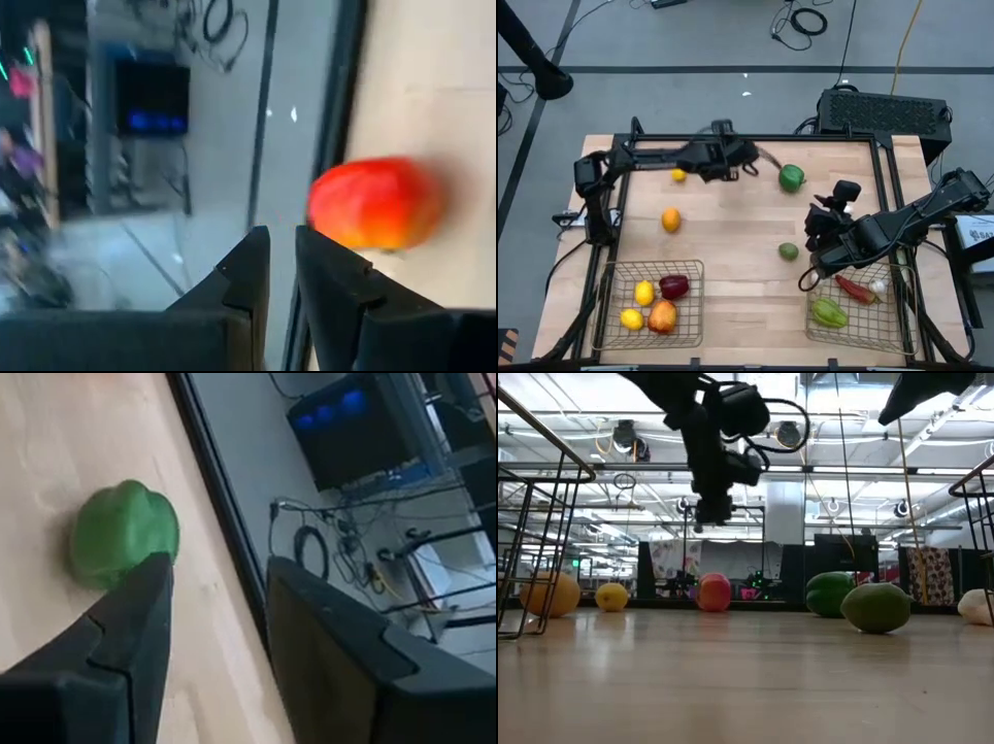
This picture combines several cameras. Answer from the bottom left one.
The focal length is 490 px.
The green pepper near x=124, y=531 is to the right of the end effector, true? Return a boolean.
false
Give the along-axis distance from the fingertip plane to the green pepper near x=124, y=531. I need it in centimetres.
The green pepper near x=124, y=531: 22 cm.
